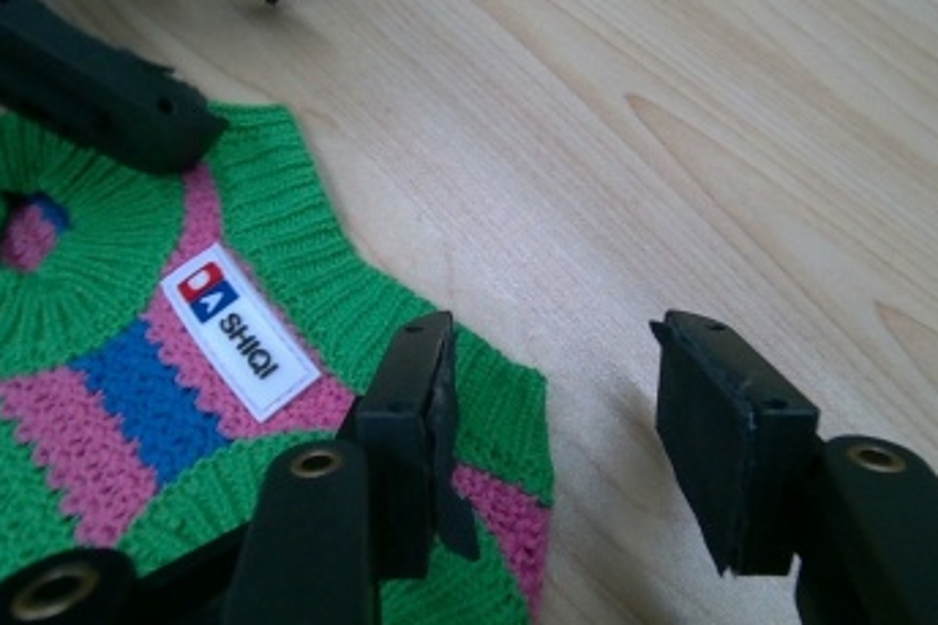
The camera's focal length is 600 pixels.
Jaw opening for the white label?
15 mm
